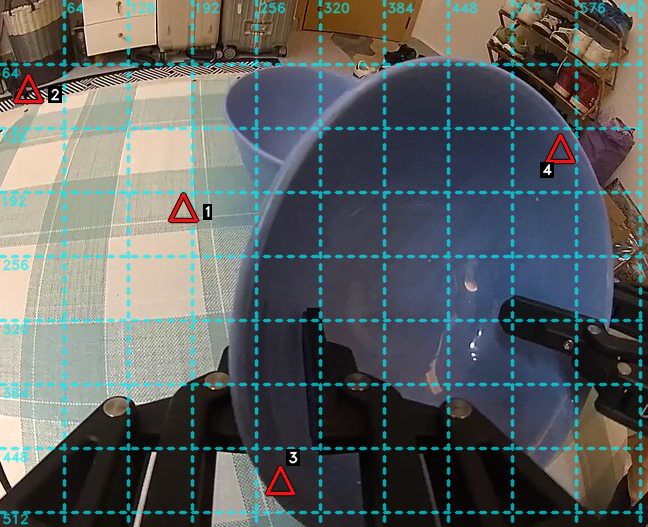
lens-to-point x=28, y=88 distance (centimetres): 84.8
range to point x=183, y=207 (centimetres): 25.1
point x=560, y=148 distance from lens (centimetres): 9.7
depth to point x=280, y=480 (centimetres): 7.5
